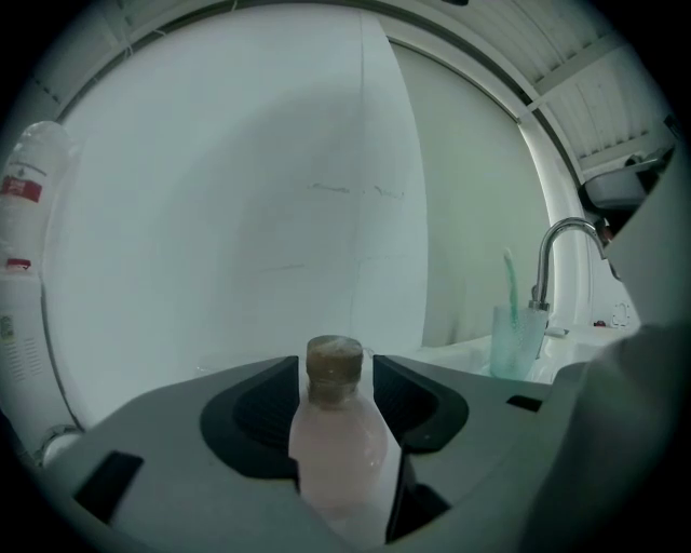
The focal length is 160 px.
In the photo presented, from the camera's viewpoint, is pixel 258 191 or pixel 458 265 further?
pixel 458 265

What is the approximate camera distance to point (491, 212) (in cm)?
42.9

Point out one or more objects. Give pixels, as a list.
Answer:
- bottle (339,455)

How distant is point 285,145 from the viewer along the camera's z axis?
0.161m

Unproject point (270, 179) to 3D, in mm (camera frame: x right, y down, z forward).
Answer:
(-86, -112, 162)

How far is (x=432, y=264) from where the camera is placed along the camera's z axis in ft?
1.215

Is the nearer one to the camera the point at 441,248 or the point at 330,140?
the point at 330,140

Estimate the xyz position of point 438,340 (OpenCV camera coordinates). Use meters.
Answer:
(0.235, 0.160, 0.361)

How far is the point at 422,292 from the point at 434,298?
5.1 cm

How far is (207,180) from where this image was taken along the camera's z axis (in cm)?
14.3

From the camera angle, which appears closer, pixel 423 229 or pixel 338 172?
pixel 338 172

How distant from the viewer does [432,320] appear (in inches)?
14.27

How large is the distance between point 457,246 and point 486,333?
0.284 meters

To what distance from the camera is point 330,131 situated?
6.82 inches

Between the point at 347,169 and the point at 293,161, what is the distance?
2.62 inches

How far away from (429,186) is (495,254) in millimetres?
316

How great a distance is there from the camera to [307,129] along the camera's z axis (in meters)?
0.165

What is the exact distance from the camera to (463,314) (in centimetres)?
38.0
